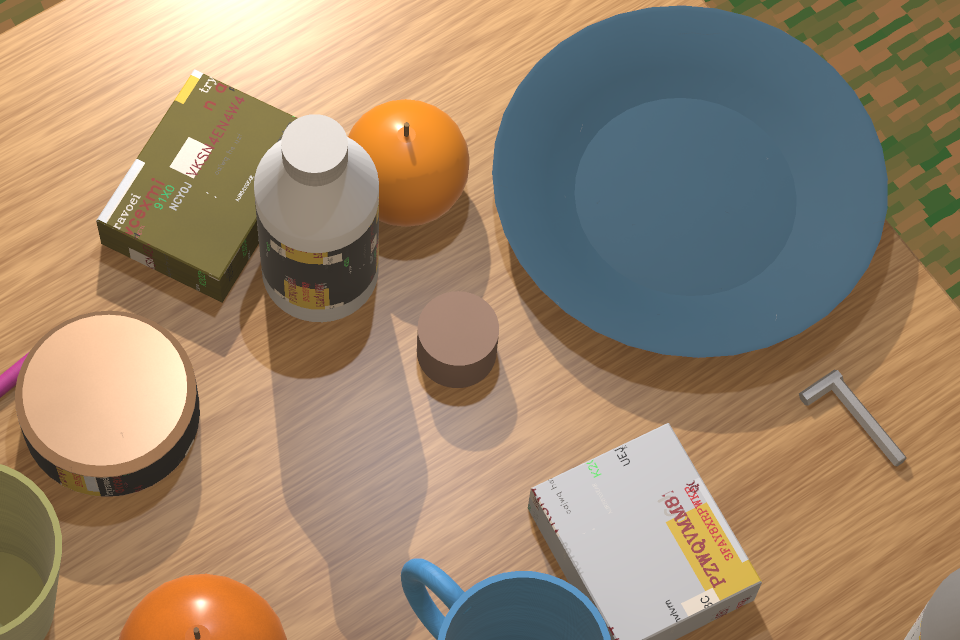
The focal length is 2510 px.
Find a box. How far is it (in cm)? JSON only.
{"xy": [196, 187], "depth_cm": 123.2}
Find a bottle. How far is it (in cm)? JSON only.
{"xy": [318, 221], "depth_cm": 114.6}
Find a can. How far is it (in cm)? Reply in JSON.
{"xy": [108, 403], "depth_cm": 117.4}
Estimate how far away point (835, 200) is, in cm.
126.0
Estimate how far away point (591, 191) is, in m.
1.27
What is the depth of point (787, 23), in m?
2.07
